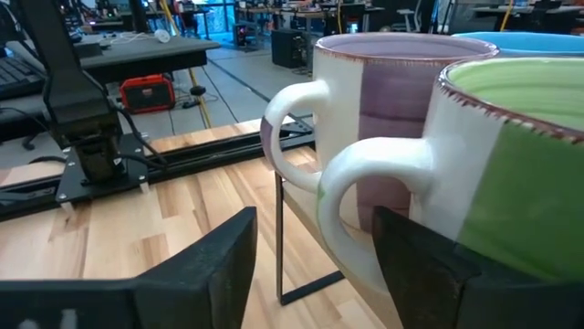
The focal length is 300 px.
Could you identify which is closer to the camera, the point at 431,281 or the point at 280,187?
the point at 431,281

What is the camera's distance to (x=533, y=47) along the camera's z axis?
8.06 inches

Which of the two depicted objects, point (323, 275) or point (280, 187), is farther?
point (323, 275)

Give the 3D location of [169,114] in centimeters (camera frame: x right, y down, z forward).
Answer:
(-126.4, -54.4, 308.9)

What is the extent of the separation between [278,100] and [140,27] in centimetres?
134.2

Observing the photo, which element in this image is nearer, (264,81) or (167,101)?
(167,101)

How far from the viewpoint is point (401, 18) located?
515.2 cm

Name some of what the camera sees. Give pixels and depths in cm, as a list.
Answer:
- green mug [520, 156]: 5.9 cm

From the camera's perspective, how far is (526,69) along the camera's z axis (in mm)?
108

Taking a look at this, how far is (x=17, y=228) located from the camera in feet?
1.319

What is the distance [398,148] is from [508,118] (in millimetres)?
30

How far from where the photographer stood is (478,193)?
0.222 feet

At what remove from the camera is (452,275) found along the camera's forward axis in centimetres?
6.1

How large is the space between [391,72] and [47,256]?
439mm

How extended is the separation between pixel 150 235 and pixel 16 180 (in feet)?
1.045

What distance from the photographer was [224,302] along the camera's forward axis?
2.72 inches

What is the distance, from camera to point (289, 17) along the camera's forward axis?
196.79 inches

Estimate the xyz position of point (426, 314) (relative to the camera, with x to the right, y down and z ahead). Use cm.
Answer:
(3.4, 3.6, 7.2)
